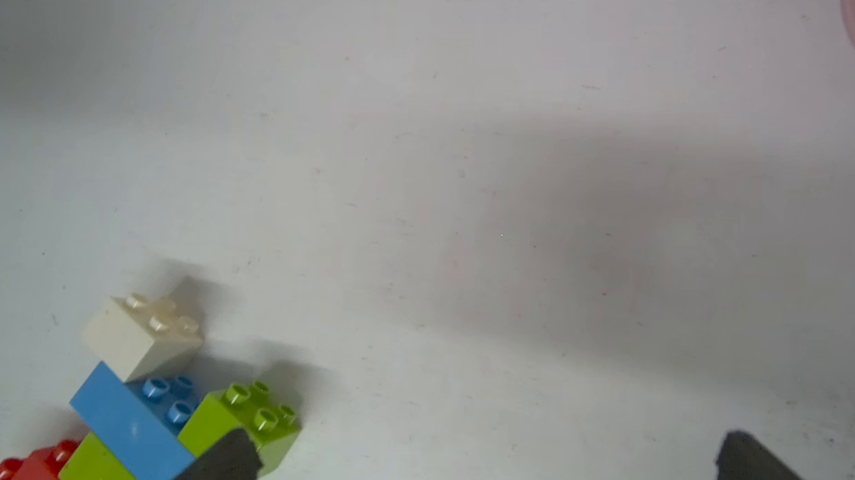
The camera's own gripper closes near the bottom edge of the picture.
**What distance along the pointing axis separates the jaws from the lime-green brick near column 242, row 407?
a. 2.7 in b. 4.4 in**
a

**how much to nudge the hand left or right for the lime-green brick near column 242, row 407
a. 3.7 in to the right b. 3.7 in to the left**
b

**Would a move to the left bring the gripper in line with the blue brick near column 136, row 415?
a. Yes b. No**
a

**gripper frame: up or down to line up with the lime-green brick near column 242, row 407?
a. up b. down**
b

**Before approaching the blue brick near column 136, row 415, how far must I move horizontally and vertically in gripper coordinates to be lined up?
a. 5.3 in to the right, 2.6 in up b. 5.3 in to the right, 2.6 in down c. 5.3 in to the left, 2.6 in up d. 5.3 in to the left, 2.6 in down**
d

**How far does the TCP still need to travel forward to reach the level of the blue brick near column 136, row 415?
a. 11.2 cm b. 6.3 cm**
b

